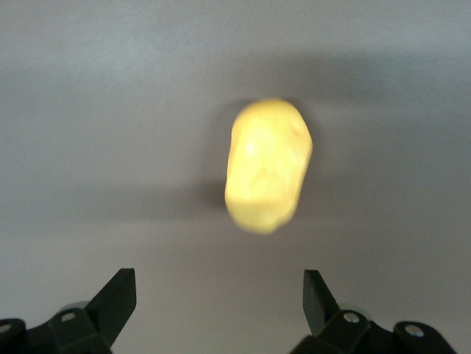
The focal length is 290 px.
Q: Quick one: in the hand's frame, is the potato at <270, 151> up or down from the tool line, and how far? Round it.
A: 0.08 meters up
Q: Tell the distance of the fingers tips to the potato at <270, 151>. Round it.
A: 0.09 meters
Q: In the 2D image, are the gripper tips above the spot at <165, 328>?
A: yes
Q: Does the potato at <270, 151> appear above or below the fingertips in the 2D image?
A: above
